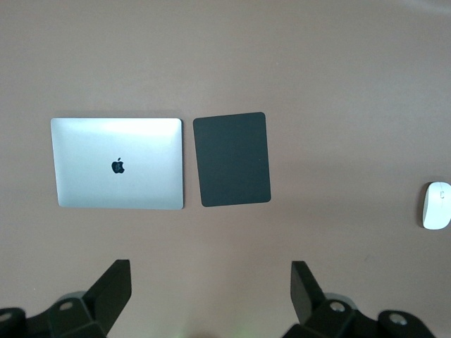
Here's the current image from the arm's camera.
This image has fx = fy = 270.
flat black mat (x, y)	(232, 160)
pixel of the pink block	pink block not visible
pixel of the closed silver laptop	(118, 164)
